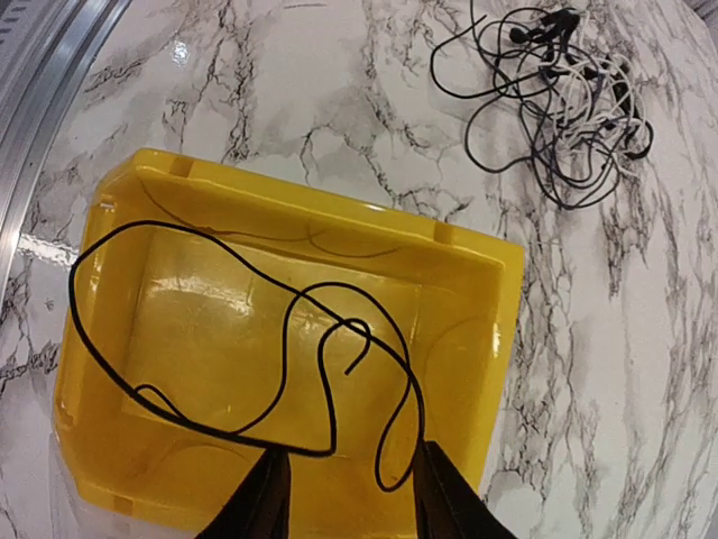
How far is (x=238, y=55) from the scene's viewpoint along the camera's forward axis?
20.3cm

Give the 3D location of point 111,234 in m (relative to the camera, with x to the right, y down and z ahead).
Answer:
(-0.097, -0.013, 0.137)

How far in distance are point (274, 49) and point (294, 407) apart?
8.02 inches

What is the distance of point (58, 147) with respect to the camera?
0.175 meters

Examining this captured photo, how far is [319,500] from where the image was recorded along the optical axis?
0.133 metres

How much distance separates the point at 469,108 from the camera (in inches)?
8.99

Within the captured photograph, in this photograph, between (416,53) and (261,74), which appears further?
(416,53)

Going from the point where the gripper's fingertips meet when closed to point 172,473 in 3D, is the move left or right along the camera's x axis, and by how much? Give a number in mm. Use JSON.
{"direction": "left", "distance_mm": 69}

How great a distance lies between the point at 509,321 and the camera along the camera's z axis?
0.421 ft

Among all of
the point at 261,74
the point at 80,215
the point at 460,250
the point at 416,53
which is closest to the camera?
the point at 460,250

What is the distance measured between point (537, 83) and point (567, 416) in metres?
0.239

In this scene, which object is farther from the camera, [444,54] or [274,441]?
[444,54]

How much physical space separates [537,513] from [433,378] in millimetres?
158

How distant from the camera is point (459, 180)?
220 mm

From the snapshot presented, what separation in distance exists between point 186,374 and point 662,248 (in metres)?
0.363

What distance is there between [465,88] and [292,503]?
251mm

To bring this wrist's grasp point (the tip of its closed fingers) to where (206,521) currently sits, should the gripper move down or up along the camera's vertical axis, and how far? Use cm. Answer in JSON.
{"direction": "down", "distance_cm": 3.2}

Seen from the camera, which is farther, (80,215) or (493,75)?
(493,75)

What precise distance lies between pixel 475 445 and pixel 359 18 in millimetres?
252

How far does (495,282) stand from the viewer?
132mm

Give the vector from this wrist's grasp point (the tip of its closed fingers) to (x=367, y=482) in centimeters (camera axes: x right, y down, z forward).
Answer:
(0.7, 4.8, 6.6)

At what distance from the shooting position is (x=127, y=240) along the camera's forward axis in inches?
5.96

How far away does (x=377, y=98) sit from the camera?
216 mm

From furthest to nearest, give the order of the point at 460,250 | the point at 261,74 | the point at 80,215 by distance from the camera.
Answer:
the point at 261,74
the point at 80,215
the point at 460,250

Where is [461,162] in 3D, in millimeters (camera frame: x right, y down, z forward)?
(68, -63, 221)

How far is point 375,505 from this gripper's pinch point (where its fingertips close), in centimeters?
6.1

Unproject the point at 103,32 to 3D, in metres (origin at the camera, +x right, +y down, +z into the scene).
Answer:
(-0.164, -0.156, 0.189)
